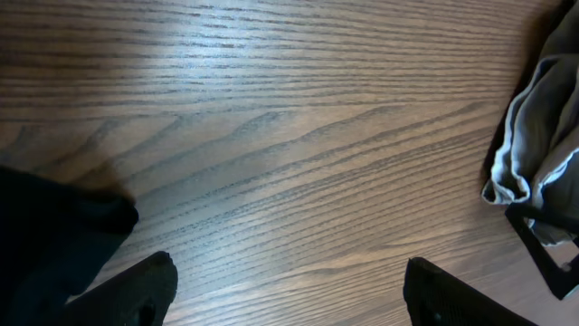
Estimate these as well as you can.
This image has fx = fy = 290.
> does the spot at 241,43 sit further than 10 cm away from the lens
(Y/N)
Y.
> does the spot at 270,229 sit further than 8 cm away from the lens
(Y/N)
Y.
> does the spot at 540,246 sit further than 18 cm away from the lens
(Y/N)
Y.
